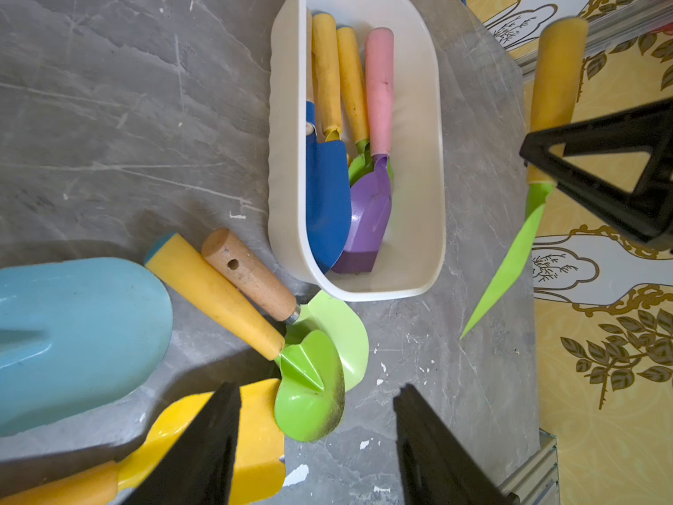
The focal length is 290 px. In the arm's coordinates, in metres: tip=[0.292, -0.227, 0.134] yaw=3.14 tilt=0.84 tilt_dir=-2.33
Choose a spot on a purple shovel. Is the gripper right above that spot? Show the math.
Purple shovel: pixel (372, 189)
Where the gripper would land: (194, 332)
Gap right in the picture ~ 0.127 m
Gap up in the picture ~ 0.100 m
Picture right, in the arm's axes = (cos(yaw), sin(yaw)) = (cos(3.14), sin(3.14)) = (-1.000, 0.002)
Picture up, in the arm's axes = (-sin(yaw), cos(yaw)) = (-0.002, -1.000)
Move = gap right * picture right + gap up * picture up = 0.127 * (-1.000, 0.002) + 0.100 * (-0.002, -1.000) = (-0.127, -0.100) m
Goal = tip + move = (0.292, -0.227) + (-0.127, -0.100) = (0.165, -0.327) m
Distance to move = sqrt((-0.127)**2 + (-0.100)**2) = 0.162 m
Lined up (within 0.02 m)? 0.162 >= 0.02, so no
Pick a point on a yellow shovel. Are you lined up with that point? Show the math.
Yellow shovel: pixel (94, 485)
Where the gripper would land: (194, 332)
Gap right in the picture ~ -0.051 m
Gap up in the picture ~ -0.061 m
Picture right, in the arm's axes = (cos(yaw), sin(yaw)) = (cos(3.14), sin(3.14)) = (-1.000, 0.002)
Picture up, in the arm's axes = (-sin(yaw), cos(yaw)) = (-0.002, -1.000)
Move = gap right * picture right + gap up * picture up = -0.051 * (-1.000, 0.002) + (-0.061) * (-0.002, -1.000) = (0.051, 0.061) m
Goal = tip + move = (0.292, -0.227) + (0.051, 0.061) = (0.343, -0.166) m
Distance to move = sqrt(0.051**2 + 0.061**2) = 0.080 m
Lined up (within 0.02 m)? 0.080 >= 0.02, so no
